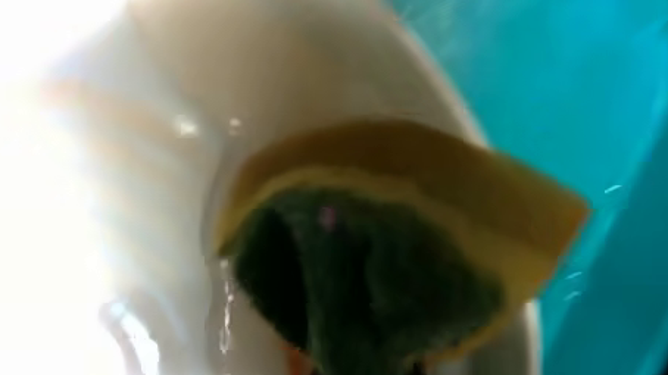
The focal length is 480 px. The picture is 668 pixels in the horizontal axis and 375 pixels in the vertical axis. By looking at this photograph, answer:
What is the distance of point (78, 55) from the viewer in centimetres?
8.4

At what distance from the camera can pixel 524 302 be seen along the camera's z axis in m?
0.10

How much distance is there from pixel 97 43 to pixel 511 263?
89 mm

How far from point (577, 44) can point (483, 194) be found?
0.113 ft

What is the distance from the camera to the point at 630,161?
9.7 cm

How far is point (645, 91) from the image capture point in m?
0.09

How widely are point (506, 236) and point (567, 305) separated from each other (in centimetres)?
2.3

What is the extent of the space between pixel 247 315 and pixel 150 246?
0.91 inches

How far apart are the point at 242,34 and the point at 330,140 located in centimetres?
2.5

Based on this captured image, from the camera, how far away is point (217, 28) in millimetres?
86

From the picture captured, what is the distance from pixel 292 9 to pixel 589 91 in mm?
60

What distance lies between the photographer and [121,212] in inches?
3.59

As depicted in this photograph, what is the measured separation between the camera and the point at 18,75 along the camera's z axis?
84 mm

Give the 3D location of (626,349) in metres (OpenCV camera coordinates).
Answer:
(0.060, 0.033, 0.094)

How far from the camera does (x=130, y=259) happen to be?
93 millimetres

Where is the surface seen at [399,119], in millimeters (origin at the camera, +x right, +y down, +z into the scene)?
(13, -13, 91)

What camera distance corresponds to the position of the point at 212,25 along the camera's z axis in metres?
0.09

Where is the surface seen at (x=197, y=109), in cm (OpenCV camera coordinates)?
(-2.4, -1.4, 8.8)
